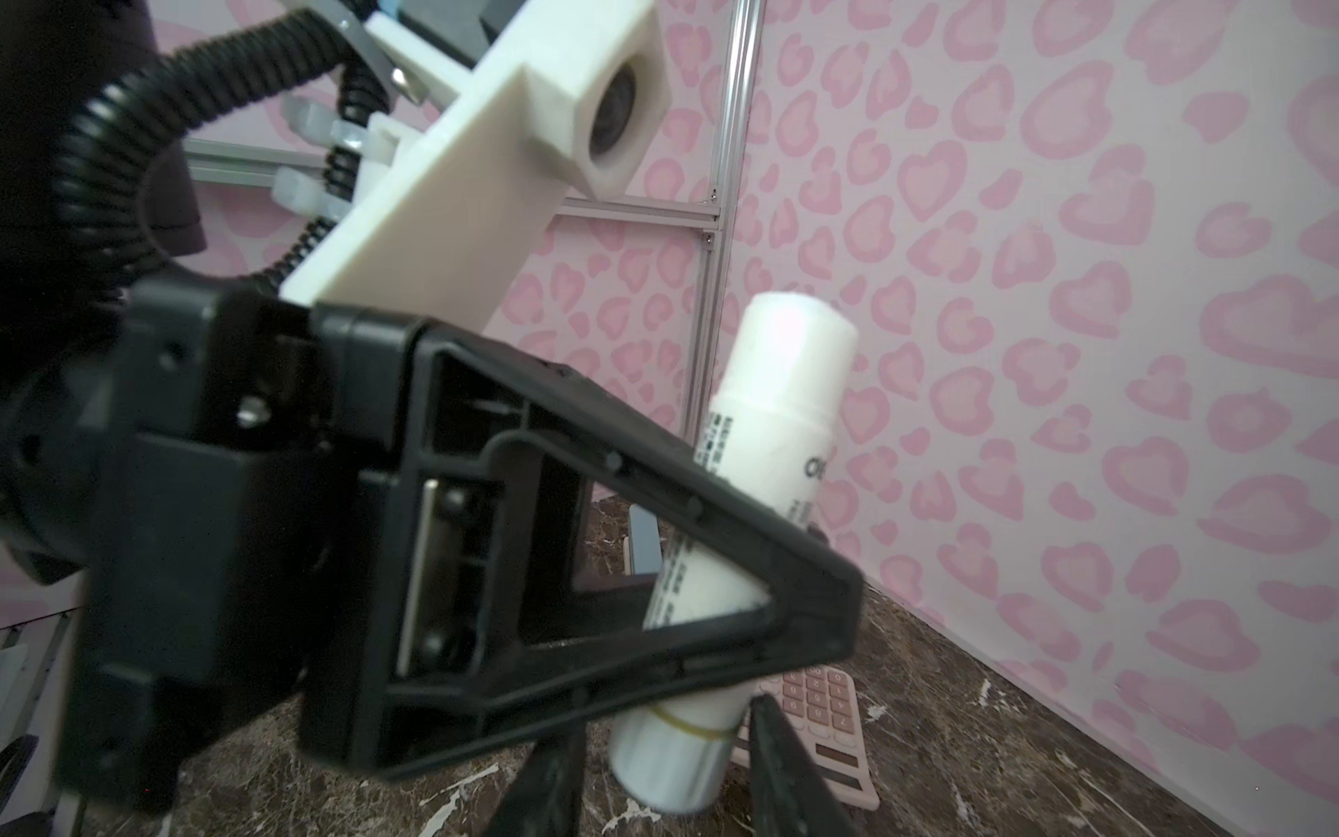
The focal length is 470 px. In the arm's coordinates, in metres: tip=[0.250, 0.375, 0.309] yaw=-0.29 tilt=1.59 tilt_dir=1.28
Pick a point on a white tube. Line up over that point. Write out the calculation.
White tube: pixel (764, 443)
Spot straight below the gripper: (660, 688)
Error right in the picture ≈ 0.015 m
Error up in the picture ≈ 0.010 m
Picture right, in the arm's axes = (cos(yaw), sin(yaw)) = (cos(-0.29), sin(-0.29)) = (0.958, -0.286)
Picture up, in the arm's axes = (-sin(yaw), cos(yaw)) = (0.286, 0.958)
Move = error right × picture right + error up × picture up = 0.015 × (0.958, -0.286) + 0.010 × (0.286, 0.958) = (0.017, 0.005) m
Target = tip + move = (0.250, 0.375) + (0.017, 0.005) = (0.267, 0.380) m
Distance to move = √(0.017² + 0.005²) = 0.018 m
Lined up before moving (within 0.02 m)? 0.018 < 0.02, so yes
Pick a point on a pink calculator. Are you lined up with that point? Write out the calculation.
Pink calculator: pixel (816, 692)
Spot straight below the gripper: (660, 688)
Error right in the picture ≈ 0.172 m
Error up in the picture ≈ 0.226 m
Picture right, in the arm's axes = (cos(yaw), sin(yaw)) = (cos(-0.29), sin(-0.29)) = (0.958, -0.286)
Picture up, in the arm's axes = (-sin(yaw), cos(yaw)) = (0.286, 0.958)
Move = error right × picture right + error up × picture up = 0.172 × (0.958, -0.286) + 0.226 × (0.286, 0.958) = (0.229, 0.167) m
Target = tip + move = (0.250, 0.375) + (0.229, 0.167) = (0.479, 0.542) m
Distance to move = √(0.229² + 0.167²) = 0.283 m
Lined up (within 0.02 m)? 0.283 ≥ 0.02, so no
